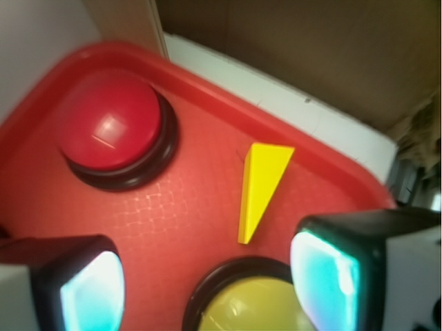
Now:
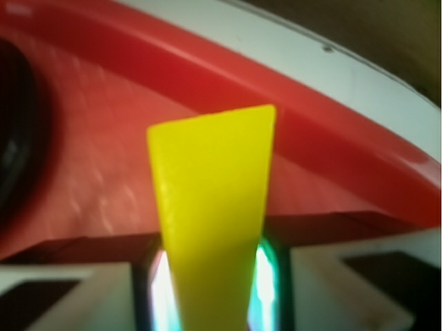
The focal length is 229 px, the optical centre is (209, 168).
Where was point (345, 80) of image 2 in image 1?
[315, 118]
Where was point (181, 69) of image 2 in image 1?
[234, 112]
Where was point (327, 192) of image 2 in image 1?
[297, 169]
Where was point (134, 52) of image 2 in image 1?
[215, 103]
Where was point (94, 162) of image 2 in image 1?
[194, 148]
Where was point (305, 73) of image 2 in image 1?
[293, 114]
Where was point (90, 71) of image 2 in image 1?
[192, 108]
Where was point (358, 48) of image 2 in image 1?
[326, 100]
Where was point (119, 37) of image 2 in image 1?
[209, 97]
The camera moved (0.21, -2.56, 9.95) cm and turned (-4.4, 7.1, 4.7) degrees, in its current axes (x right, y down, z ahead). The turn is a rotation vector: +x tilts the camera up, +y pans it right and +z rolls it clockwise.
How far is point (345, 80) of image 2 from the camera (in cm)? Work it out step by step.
Same point in image 1: (315, 118)
Lens distortion: too large to triangulate
Estimated depth ~ 9.3 cm
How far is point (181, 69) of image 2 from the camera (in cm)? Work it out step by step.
Same point in image 1: (234, 112)
Lens distortion: small
Without the rotation = (234, 112) rotated by (4.4, -7.1, -4.7) degrees = (200, 93)
Disparity in y = 93 - 69 = 24 px
Pixels from centre = 93 - 168 = -75 px
Depth = (focal length * move down - pixels from centre * move ahead) / disparity = (229 * (-2.56) - (-75) * 9.95) / 24 = (-586.24 - (-746.25)) / 24 = 160.01 / 24 = 6.7 cm
